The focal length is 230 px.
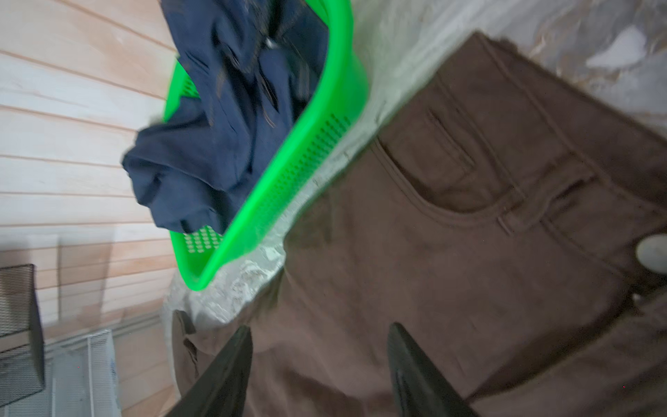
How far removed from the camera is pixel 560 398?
0.461ft

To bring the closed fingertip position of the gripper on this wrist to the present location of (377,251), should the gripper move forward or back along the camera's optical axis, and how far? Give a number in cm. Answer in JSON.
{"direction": "forward", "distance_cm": 12.5}

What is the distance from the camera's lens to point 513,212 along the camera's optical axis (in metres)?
0.16

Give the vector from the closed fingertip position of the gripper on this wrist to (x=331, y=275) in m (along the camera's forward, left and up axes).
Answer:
(0.143, -0.015, -0.017)

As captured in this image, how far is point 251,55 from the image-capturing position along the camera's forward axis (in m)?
0.25

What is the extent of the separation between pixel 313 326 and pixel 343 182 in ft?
0.47

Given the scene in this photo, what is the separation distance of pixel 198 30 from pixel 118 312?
2.741 feet

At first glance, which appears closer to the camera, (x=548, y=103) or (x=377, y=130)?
(x=548, y=103)

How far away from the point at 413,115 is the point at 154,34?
1.121ft

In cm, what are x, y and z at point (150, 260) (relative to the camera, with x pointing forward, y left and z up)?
(61.9, 44.2, -13.9)

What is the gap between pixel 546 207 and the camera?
0.14 meters

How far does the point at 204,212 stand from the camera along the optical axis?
1.053 feet

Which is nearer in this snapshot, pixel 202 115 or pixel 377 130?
pixel 377 130

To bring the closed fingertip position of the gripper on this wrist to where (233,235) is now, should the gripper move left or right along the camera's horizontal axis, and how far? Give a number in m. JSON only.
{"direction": "left", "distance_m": 0.082}

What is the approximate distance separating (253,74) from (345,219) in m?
0.18

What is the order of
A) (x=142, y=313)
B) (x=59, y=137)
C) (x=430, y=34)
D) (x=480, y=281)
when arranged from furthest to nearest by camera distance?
1. (x=142, y=313)
2. (x=59, y=137)
3. (x=430, y=34)
4. (x=480, y=281)

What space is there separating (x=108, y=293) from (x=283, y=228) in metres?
0.63

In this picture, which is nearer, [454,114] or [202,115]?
[454,114]

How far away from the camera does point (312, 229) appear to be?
264 mm

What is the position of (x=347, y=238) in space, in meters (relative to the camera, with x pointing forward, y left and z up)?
(0.236, -0.030, -0.032)

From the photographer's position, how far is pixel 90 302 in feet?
2.04

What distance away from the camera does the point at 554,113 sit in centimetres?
14.7

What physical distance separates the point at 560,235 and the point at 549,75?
94mm

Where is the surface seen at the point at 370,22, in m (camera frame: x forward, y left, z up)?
(0.233, -0.053, 0.171)

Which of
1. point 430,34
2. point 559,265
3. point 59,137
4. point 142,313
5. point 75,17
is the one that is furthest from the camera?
point 142,313

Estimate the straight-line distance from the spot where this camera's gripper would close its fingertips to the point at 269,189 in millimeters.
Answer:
129

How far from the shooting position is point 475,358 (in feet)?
0.58
